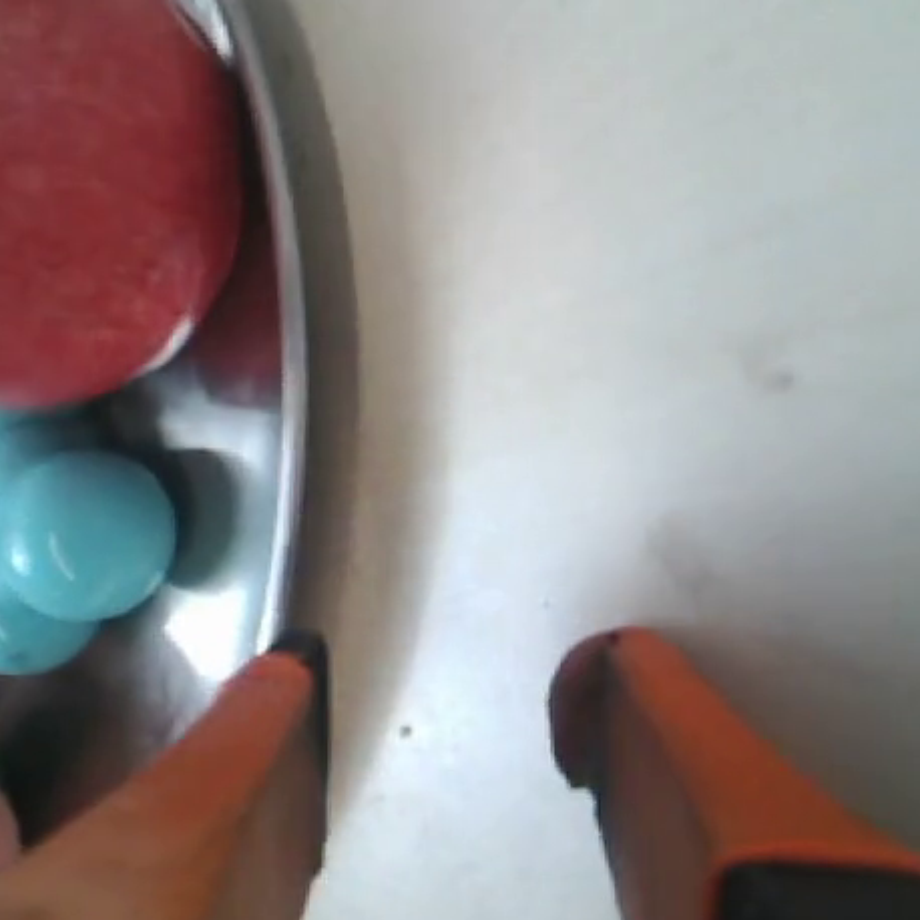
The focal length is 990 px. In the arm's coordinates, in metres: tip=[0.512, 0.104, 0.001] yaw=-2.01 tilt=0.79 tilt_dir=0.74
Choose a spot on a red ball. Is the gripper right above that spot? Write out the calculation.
Red ball: pixel (39, 191)
Spot straight below the gripper: (546, 674)
Gap right in the picture ≈ -0.060 m
Gap up in the picture ≈ 0.064 m
Picture right, in the arm's axes = (cos(yaw), sin(yaw)) = (cos(-2.01), sin(-2.01)) = (-0.425, -0.905)
Picture up, in the arm's axes = (-sin(yaw), cos(yaw)) = (0.905, -0.425)
Move = gap right · picture right + gap up · picture up = -0.060 · (-0.425, -0.905) + 0.064 · (0.905, -0.425) = (0.083, 0.027) m
New position = tip + move = (0.512, 0.104) + (0.083, 0.027) = (0.595, 0.131) m
Distance to move = √(0.083² + 0.027²) = 0.087 m
Lined up (within 0.02 m)? 0.087 ≥ 0.02, so no
